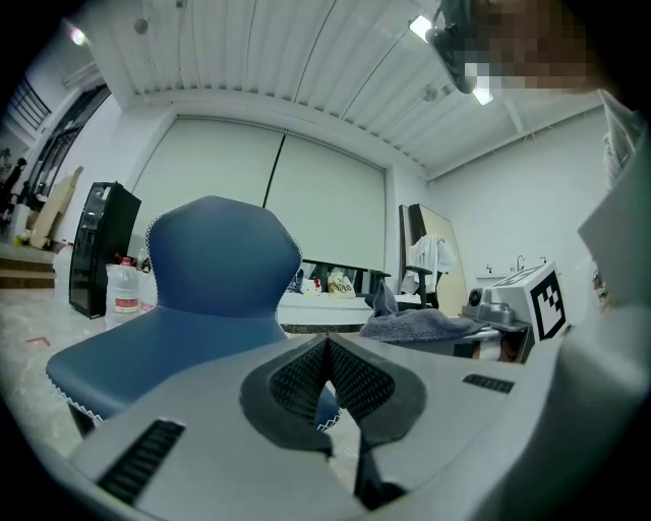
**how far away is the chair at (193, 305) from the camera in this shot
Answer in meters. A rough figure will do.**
0.3 m

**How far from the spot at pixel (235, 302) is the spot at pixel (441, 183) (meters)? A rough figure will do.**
3.5 m

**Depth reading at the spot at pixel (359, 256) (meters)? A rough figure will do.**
2.1 m

